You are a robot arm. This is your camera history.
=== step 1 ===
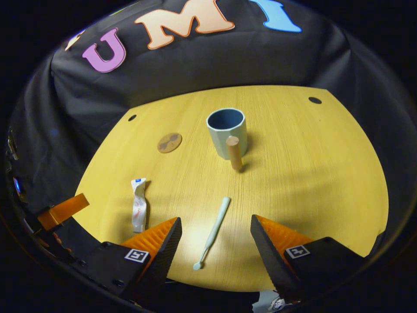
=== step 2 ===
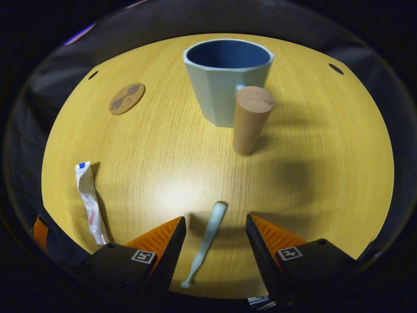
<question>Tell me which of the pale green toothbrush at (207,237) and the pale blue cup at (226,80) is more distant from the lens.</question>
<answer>the pale green toothbrush</answer>
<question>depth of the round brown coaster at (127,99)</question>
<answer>21.0 cm</answer>
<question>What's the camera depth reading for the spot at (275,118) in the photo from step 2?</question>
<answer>17.0 cm</answer>
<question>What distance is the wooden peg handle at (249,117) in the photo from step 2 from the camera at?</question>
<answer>7.7 cm</answer>
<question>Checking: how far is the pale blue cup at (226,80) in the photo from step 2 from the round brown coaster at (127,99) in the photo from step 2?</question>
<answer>21.3 cm</answer>
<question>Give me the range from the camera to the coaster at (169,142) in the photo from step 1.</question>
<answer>41.5 cm</answer>
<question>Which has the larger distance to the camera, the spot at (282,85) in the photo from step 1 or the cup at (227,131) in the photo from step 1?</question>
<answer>the spot at (282,85) in the photo from step 1</answer>
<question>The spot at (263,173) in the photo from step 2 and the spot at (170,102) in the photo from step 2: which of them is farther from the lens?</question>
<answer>the spot at (170,102) in the photo from step 2</answer>
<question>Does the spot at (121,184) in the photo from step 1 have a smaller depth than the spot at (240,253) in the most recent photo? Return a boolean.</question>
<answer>false</answer>
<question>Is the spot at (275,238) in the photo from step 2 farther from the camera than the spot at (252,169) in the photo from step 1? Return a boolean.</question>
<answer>false</answer>
